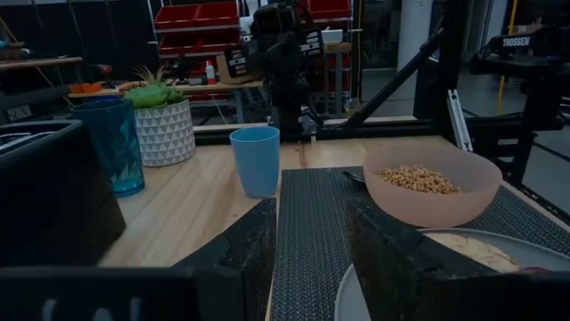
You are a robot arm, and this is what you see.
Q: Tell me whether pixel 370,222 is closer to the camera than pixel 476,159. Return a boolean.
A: true
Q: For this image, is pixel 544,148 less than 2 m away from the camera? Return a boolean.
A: false
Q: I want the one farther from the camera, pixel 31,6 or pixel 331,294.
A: pixel 31,6
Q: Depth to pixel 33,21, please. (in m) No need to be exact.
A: 3.8
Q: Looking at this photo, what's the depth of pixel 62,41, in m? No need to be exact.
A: 3.8
